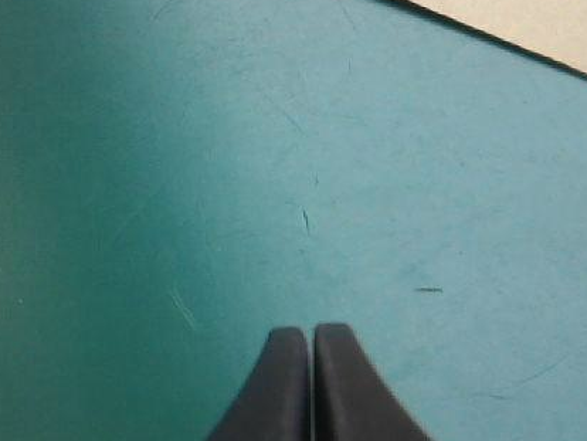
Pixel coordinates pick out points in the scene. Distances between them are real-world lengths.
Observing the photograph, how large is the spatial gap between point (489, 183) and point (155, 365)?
0.455ft

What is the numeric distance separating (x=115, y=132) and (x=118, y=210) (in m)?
0.035

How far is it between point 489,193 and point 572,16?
0.292 ft

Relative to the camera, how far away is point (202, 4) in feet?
0.994

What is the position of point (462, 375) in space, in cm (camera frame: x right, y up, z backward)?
(5.7, -5.2, -23.8)

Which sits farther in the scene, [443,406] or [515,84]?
[515,84]

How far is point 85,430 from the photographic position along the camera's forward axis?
0.238 metres

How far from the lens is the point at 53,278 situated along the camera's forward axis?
0.260m

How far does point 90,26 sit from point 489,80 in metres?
0.171

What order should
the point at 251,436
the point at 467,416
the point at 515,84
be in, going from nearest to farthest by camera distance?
the point at 251,436
the point at 467,416
the point at 515,84

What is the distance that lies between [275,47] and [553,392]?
0.557 feet

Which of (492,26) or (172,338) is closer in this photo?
(172,338)

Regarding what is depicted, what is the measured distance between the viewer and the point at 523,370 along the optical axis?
0.237 meters

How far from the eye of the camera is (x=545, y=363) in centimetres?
23.7

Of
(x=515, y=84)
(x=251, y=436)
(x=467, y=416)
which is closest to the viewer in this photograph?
(x=251, y=436)

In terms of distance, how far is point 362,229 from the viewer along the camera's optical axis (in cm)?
25.9

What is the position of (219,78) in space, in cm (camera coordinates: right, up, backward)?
(-3.1, 5.9, -28.8)

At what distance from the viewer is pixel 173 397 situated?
240 mm

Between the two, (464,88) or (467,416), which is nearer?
(467,416)

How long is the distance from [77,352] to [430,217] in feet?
0.443

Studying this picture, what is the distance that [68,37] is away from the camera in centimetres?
30.1

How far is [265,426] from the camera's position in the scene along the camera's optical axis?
3.37 inches

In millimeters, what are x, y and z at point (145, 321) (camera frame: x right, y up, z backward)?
(-52, -36, -251)
